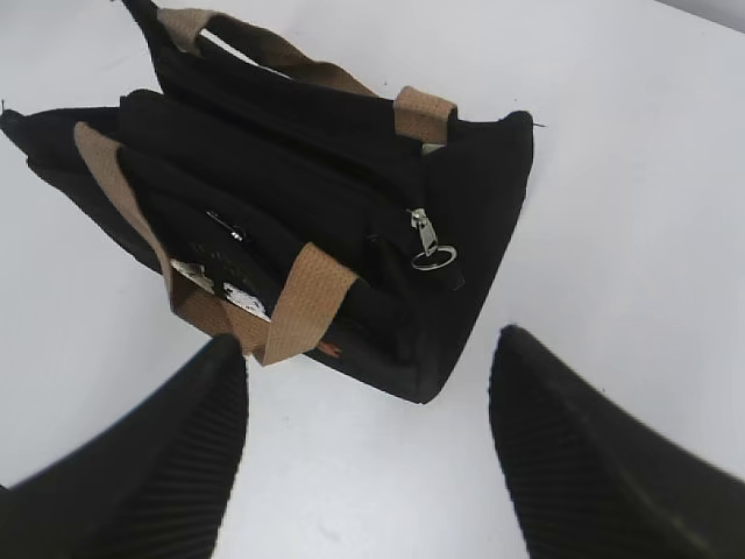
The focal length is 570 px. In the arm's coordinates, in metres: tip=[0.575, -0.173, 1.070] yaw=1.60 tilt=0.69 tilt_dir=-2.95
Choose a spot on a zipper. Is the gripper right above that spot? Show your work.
Zipper: pixel (426, 238)
Where the gripper would land: (416, 395)
Offset right in the image: about 0.012 m
Offset up in the image: about 0.067 m
Image right, in the arm's axes = (cos(yaw), sin(yaw)) = (cos(1.60), sin(1.60)) = (-0.029, 1.000)
Image up, in the arm's axes = (-sin(yaw), cos(yaw)) = (-1.000, -0.029)
Move = offset right * image right + offset up * image up = 0.012 * (-0.029, 1.000) + 0.067 * (-1.000, -0.029) = (-0.067, 0.010) m
Target = tip + move = (0.575, -0.173) + (-0.067, 0.010) = (0.508, -0.163) m
Distance to move = sqrt((-0.067)^2 + 0.010^2) = 0.068 m
Lined up (within 0.02 m)? 0.068 >= 0.02, so no
